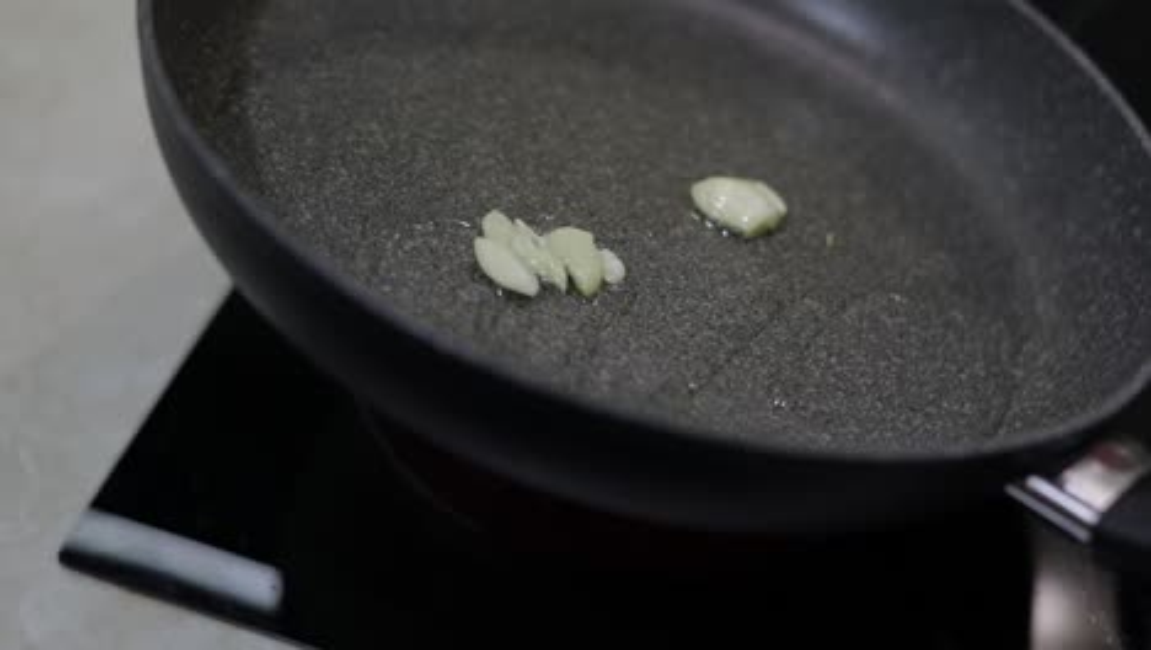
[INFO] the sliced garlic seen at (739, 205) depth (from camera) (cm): 49
